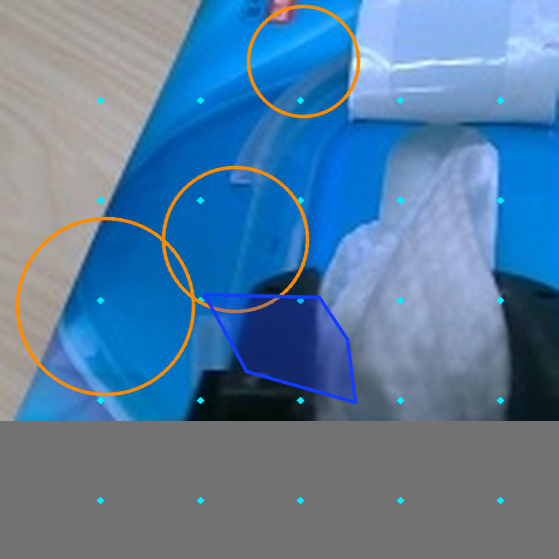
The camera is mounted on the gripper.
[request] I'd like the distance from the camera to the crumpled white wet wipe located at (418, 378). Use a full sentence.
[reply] The crumpled white wet wipe located at (418, 378) appears at a camera distance of 0.087 meters.
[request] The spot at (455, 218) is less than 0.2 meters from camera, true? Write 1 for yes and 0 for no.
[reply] 1
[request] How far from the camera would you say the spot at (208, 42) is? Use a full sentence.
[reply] In camera coordinates, the spot at (208, 42) has a depth of 0.159 meters.
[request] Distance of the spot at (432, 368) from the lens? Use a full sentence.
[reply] The camera sees the spot at (432, 368) at a depth of 0.086 meters.
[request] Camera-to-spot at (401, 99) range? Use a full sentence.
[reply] The range from the camera to the spot at (401, 99) is 0.134 meters.
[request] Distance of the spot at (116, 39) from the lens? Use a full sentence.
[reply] The z-distance from the camera to the spot at (116, 39) is 0.256 meters.
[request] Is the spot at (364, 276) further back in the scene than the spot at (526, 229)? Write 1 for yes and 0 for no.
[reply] 0
